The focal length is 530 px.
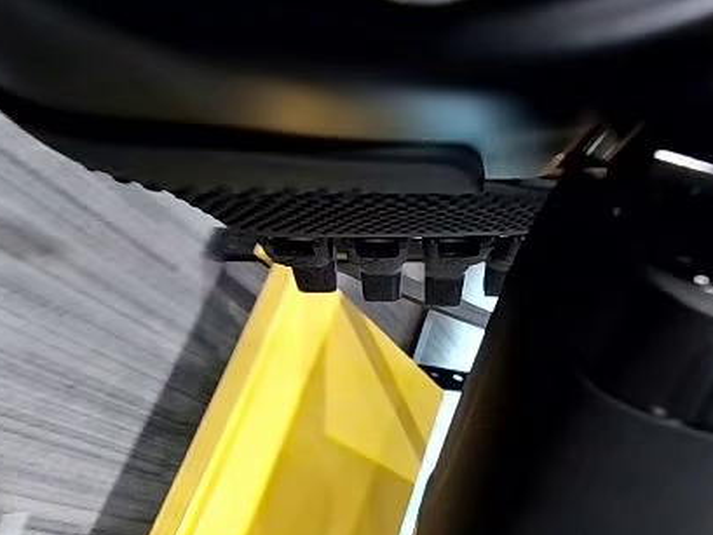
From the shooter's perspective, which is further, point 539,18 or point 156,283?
point 156,283

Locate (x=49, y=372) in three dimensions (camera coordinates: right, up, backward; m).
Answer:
(-0.372, -0.131, -0.677)

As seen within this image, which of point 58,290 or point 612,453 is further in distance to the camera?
point 58,290

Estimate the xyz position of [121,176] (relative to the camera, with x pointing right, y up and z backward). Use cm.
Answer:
(-3.2, 1.2, -7.9)

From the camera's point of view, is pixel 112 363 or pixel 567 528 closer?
pixel 567 528

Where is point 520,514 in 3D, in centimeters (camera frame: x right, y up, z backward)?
(2.4, -3.6, -7.0)

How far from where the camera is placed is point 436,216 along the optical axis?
3.83 inches

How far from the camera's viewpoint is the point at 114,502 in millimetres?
741

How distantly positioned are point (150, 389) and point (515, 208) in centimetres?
78.0

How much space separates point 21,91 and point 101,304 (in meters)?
0.72

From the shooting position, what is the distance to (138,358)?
0.76 meters

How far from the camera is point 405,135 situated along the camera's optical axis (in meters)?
0.06

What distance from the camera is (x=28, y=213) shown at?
2.159 feet

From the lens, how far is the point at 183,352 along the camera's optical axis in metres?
0.81

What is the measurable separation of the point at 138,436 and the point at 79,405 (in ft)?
0.32

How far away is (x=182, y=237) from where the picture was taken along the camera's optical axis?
79.9cm

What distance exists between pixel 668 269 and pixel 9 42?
7.2cm

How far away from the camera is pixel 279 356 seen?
26.32 inches

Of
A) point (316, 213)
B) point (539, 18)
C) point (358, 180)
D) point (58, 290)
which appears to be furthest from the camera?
point (58, 290)

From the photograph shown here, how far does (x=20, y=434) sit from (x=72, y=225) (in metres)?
0.26

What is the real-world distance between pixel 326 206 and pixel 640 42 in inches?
2.07

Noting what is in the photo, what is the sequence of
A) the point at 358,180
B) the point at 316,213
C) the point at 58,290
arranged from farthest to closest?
the point at 58,290 > the point at 316,213 > the point at 358,180

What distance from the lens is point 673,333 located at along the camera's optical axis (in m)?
0.05
